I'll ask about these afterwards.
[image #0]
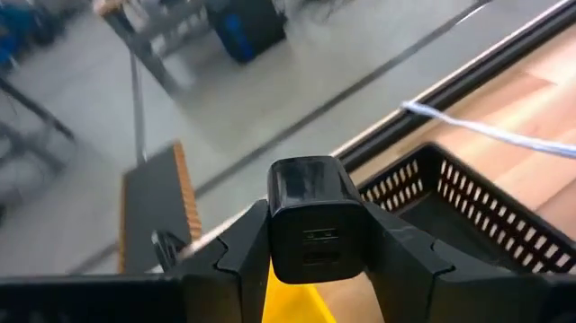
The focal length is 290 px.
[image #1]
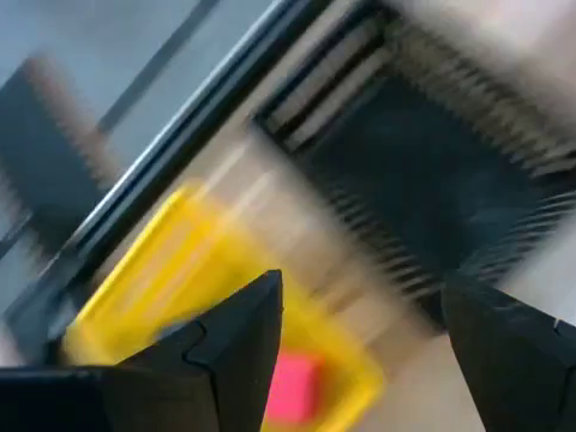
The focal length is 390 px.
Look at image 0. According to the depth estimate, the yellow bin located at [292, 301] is 262 mm from the camera.
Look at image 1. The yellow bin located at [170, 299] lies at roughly 277 mm from the camera.
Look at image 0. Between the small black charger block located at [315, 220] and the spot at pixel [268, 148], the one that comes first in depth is the small black charger block located at [315, 220].
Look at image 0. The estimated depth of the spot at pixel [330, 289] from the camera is 260 mm.
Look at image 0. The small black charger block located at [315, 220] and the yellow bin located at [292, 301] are 203 mm apart.
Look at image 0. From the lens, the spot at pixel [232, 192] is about 1552 mm away.
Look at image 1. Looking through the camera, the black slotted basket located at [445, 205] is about 221 mm away.
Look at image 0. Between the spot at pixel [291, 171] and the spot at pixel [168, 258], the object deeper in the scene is the spot at pixel [168, 258].
